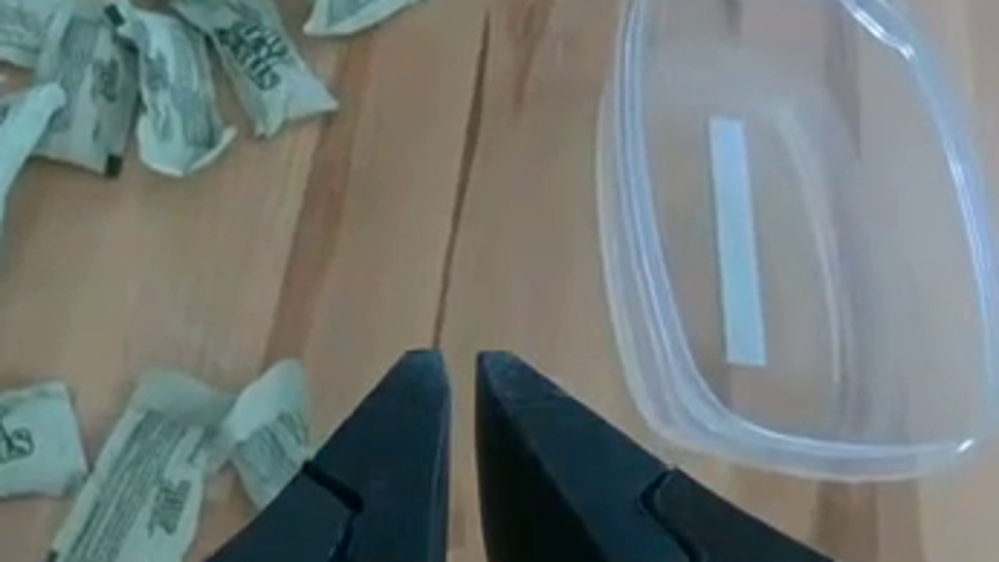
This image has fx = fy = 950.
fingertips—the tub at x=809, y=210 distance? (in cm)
22.3
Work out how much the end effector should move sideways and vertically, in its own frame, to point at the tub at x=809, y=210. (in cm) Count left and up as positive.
[-11.9, -3.8]
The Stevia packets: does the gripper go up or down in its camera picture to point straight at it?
up
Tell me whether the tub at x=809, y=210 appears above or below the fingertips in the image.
above
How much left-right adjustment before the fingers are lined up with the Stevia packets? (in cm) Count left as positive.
10.9
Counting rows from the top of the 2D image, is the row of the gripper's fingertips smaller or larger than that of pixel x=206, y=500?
smaller
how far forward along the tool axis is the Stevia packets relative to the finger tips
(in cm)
17.6
